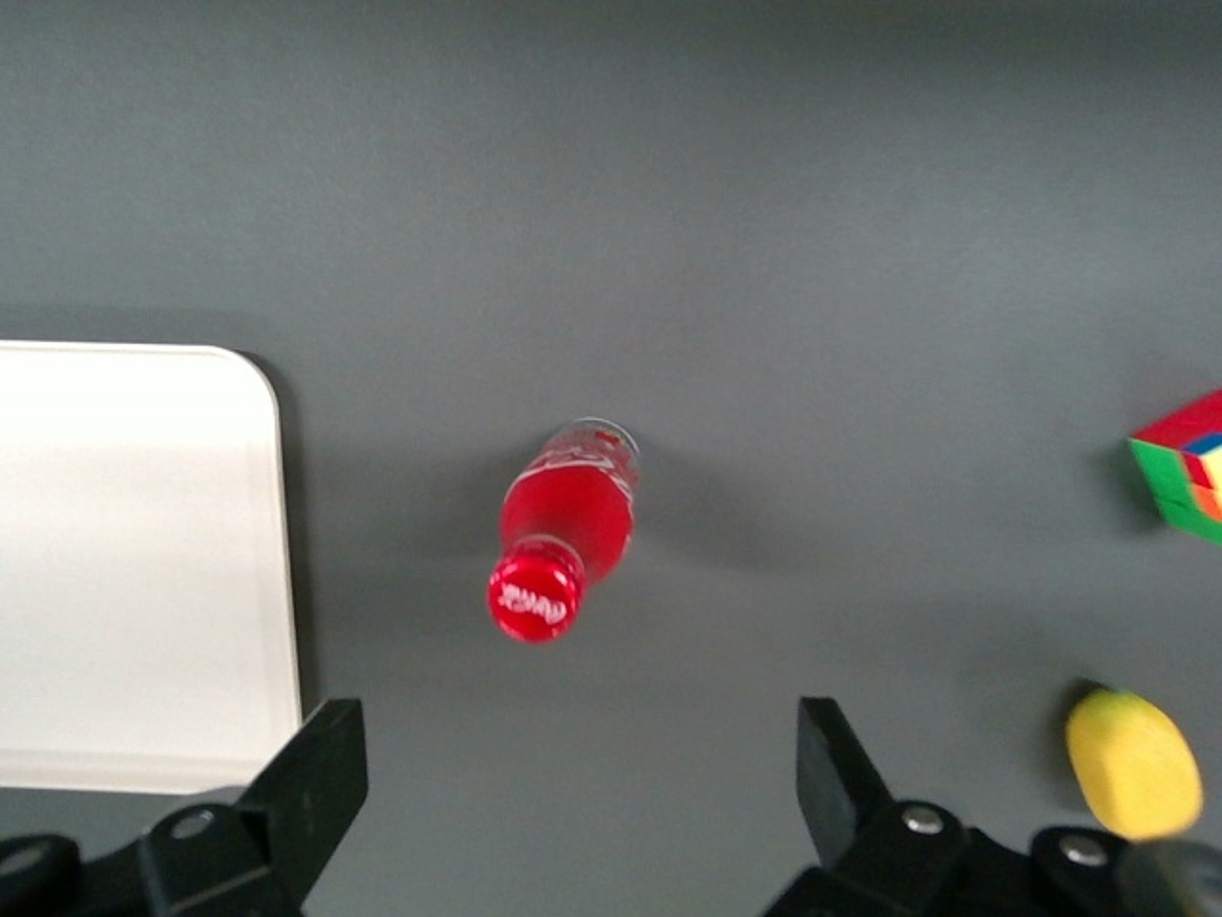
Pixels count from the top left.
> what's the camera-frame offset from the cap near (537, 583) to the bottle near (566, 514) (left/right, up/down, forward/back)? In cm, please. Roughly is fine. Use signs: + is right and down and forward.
(1, -2, 3)
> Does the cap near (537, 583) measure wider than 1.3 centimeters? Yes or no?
yes
